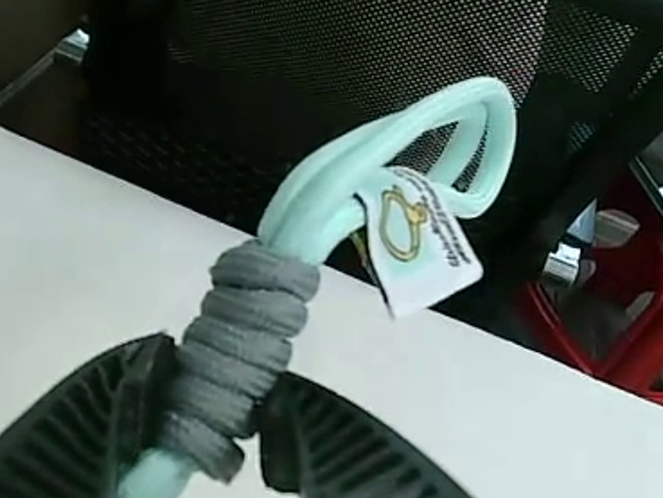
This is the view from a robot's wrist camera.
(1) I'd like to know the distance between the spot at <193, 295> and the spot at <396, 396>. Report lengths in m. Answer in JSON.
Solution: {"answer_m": 0.109}
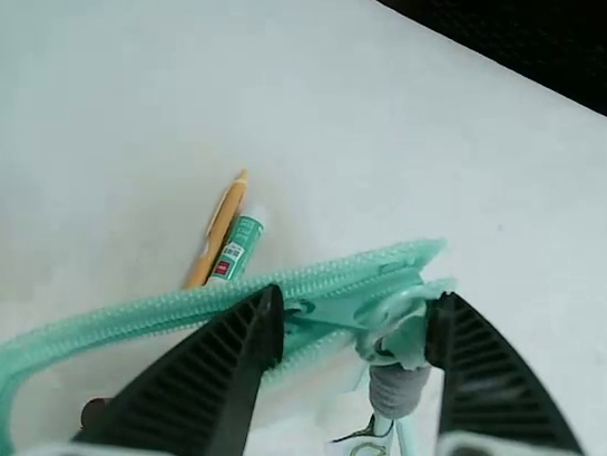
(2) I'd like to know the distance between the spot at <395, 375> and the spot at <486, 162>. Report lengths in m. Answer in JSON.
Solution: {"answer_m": 0.256}
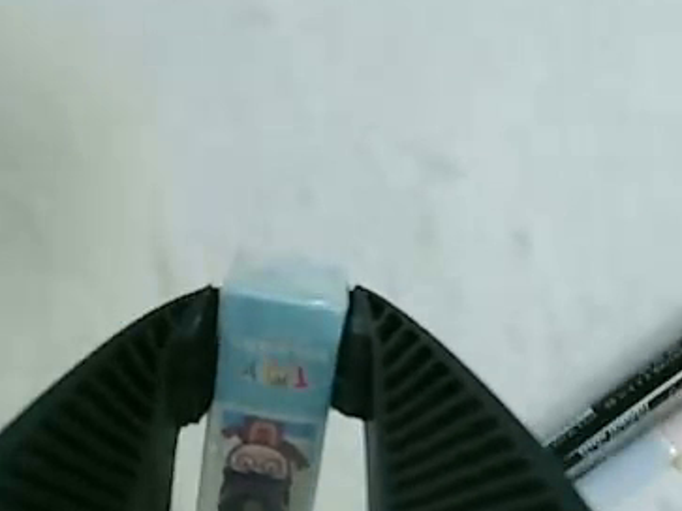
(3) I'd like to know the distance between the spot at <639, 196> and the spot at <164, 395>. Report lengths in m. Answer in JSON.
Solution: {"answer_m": 0.196}
